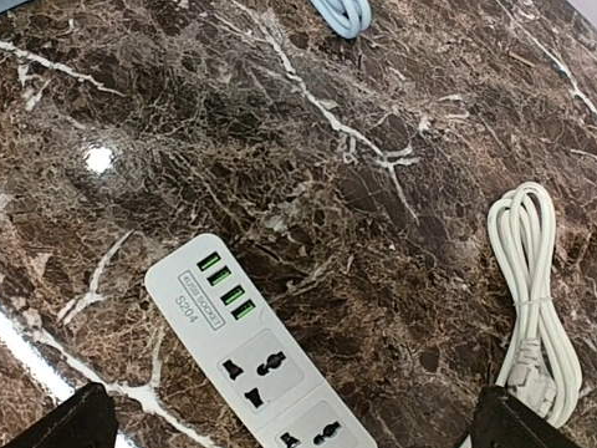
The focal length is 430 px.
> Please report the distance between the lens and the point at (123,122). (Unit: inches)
10.3
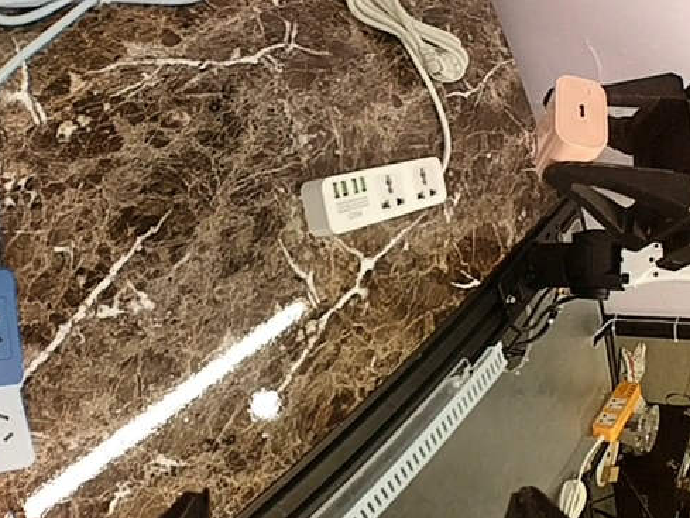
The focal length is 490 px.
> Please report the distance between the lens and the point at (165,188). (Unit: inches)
13.4
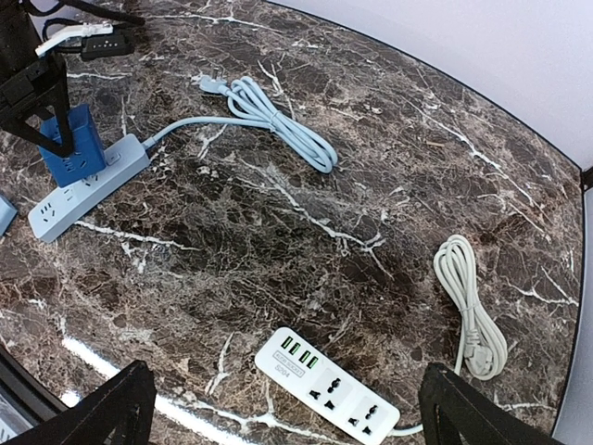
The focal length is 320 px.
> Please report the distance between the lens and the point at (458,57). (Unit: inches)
18.2
